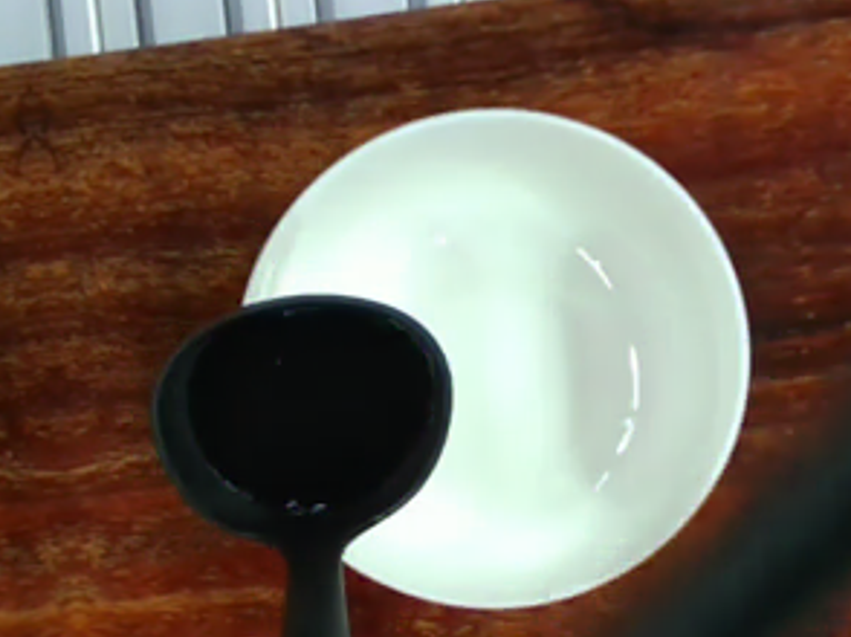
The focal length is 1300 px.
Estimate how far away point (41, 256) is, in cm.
58.5
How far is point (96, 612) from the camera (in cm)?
57.7
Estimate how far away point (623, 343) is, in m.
0.531
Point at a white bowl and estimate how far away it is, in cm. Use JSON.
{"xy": [496, 221], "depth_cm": 53.2}
